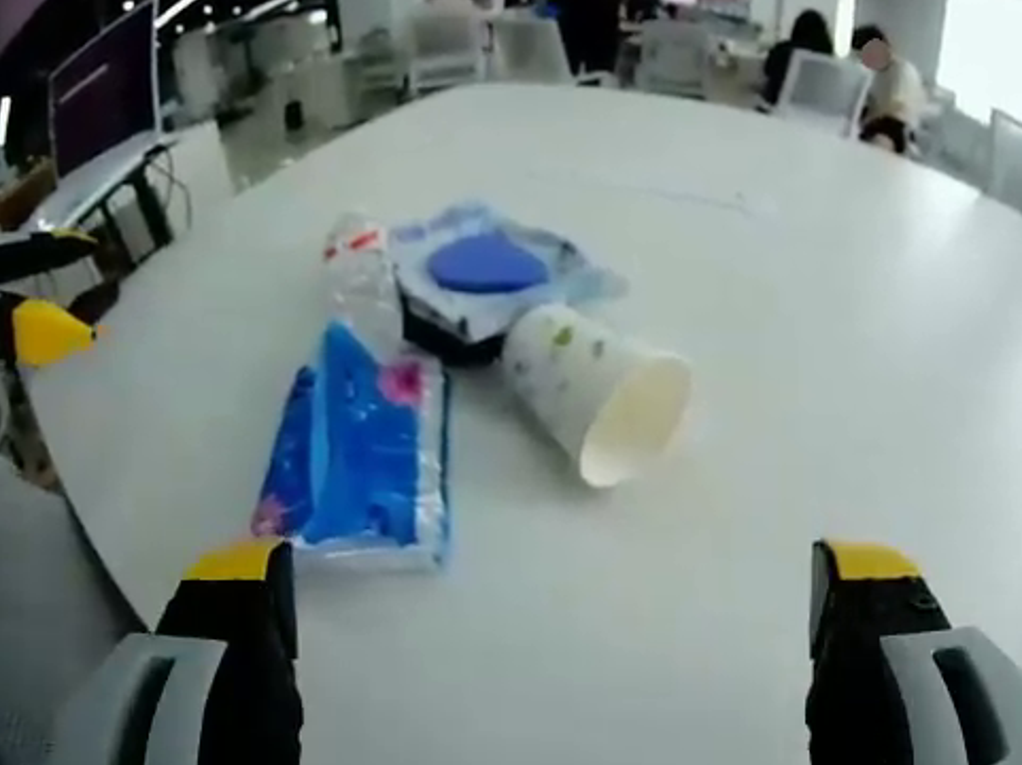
Q1. Measured against the tissue pack, does the tipped cup sit left or right in the frame?
A1. Right.

Q2. is the tipped cup left or right of the bottle in this picture?
A2. Right.

Q3. quick one: in the image, would the bottle go down or up to get to the tissue pack?
A3. Down.

Q4. Tell me whether the blue-lidded box at (485,281) has to head closer to the camera or farther from the camera to reach the tipped cup.
A4. Closer.

Q5. Imagine the robot picked up the tipped cup and placed it at the bottle. Would it have moved the object closer to the camera or farther from the camera?
A5. Farther.

Q6. On the screen, to get to the blue-lidded box at (485,281), which vertical direction does the tipped cup need to take?
A6. Up.

